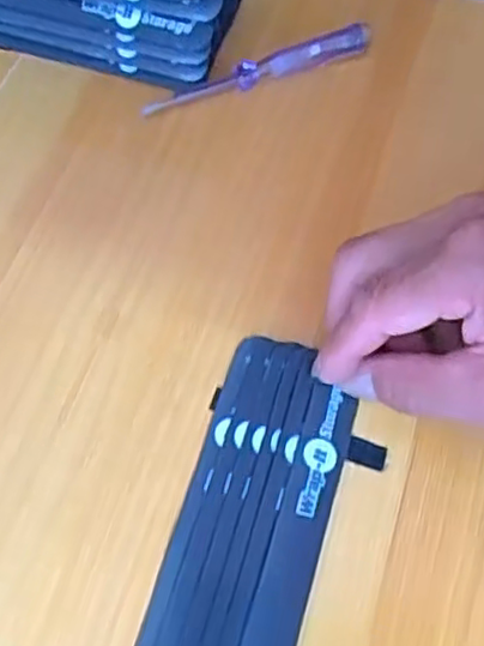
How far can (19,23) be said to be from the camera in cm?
38.4

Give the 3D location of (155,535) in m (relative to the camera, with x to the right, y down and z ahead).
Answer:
(-0.033, 0.080, 0.290)

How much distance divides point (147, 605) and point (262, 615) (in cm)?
4.2

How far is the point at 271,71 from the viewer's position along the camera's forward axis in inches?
15.24

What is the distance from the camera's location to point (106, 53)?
0.383 metres

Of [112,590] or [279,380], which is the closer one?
[112,590]

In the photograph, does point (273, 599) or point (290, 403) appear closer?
point (273, 599)

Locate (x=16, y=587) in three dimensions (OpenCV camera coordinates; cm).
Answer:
(-8.3, 9.8, 28.0)

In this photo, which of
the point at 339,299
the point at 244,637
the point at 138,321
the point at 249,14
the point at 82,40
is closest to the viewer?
the point at 244,637

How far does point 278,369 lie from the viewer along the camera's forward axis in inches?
12.39

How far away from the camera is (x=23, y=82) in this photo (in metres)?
0.385

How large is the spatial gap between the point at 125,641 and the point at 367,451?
0.377 ft

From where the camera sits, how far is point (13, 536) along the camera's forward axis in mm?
287

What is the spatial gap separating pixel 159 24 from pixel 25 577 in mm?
249

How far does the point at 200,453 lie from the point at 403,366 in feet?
0.280

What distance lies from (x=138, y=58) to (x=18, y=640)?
10.58 inches

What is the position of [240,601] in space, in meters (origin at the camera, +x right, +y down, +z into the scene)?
(-0.001, 0.099, 0.277)

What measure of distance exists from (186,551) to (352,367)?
0.094 m

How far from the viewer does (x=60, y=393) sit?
315mm

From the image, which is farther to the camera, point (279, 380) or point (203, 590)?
point (279, 380)

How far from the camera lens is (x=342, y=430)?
30.7 centimetres

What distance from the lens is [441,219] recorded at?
280 mm

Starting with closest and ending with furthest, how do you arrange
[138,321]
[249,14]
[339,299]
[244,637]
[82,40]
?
[244,637]
[339,299]
[138,321]
[82,40]
[249,14]
